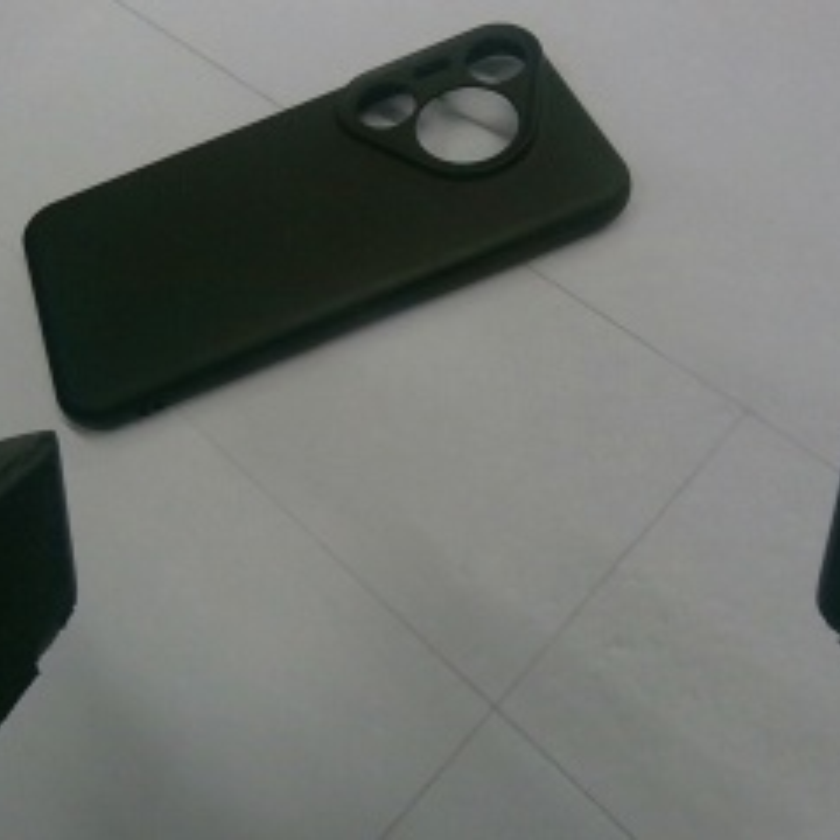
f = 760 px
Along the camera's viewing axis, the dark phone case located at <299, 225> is 21.0 cm out.
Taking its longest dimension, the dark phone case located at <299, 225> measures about 16.3 cm.
